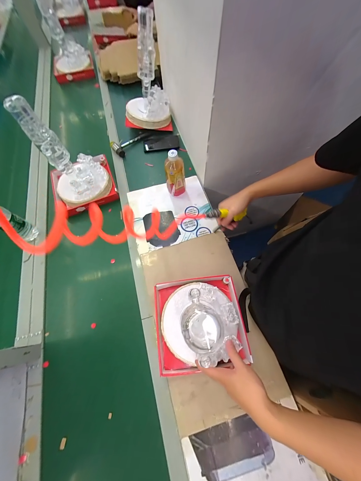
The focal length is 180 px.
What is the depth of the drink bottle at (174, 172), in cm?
64.6
